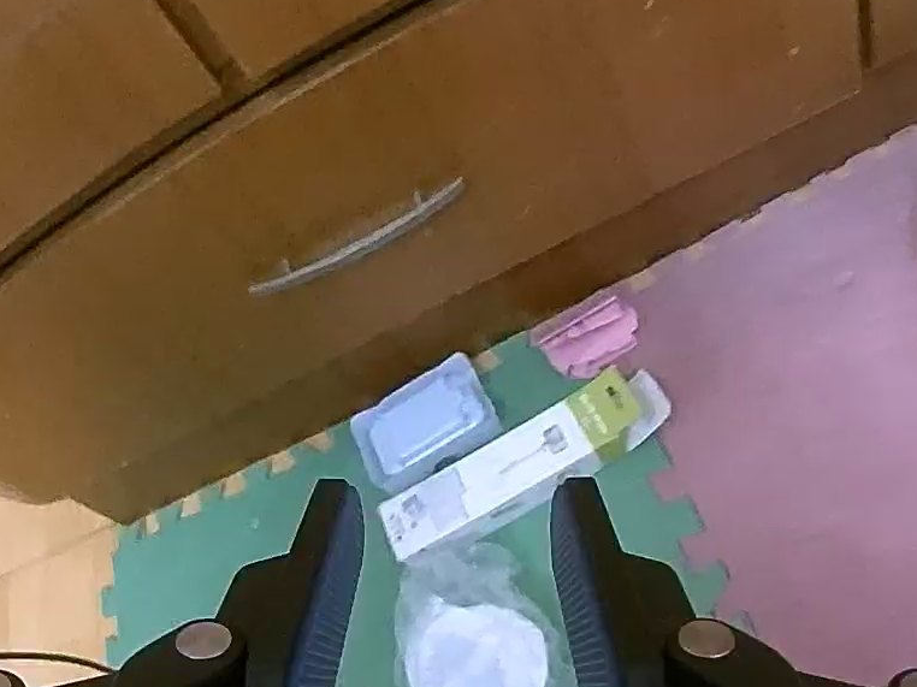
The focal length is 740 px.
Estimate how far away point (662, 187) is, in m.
0.52
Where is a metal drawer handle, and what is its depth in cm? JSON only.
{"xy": [378, 236], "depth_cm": 46.5}
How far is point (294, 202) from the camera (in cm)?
44.6
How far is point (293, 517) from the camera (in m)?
0.64
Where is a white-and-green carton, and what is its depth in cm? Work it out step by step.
Location: (521, 460)
Opposite edges: (390, 546), (659, 386)
Apparent span = √((659 - 390)² + (546 - 386)²) = 313 px
Real span ≈ 24.0 cm
Depth = focal length × real span / apparent span = 740 × 24.0 / 313 = 56.7 cm
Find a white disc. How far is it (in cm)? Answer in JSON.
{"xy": [473, 664], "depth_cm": 47.3}
